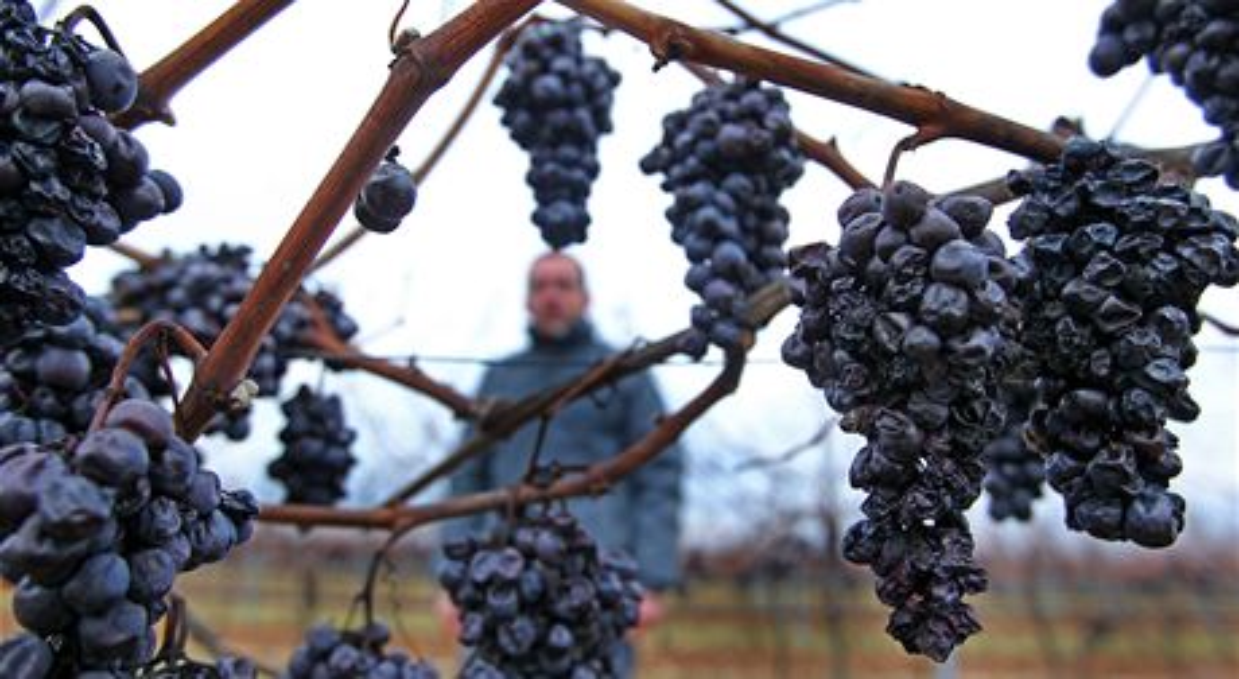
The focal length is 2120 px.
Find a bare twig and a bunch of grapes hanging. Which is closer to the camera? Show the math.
Bare twig: pixel (437, 146), depth ≈ 121.7 cm
Bunch of grapes hanging: pixel (909, 392), depth ≈ 72.0 cm
Compare the depths: 72.0 < 121.7
Closer to the camera: bunch of grapes hanging
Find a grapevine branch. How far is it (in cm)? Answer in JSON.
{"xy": [523, 489], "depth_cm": 103.2}
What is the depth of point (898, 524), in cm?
71.2
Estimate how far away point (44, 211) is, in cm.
75.1
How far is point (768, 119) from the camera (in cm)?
99.0
